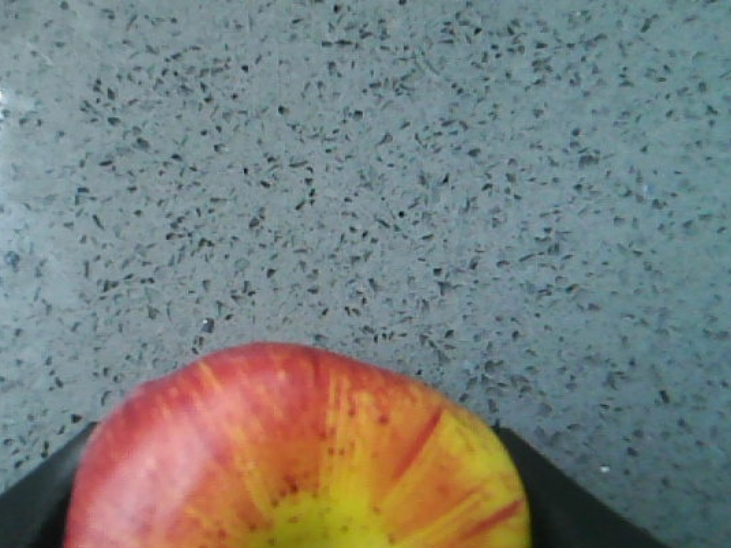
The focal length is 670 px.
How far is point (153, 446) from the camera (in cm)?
8.9
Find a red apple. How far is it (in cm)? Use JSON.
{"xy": [278, 498], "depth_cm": 8.8}
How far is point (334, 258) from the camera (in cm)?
15.7
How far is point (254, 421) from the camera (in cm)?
8.8
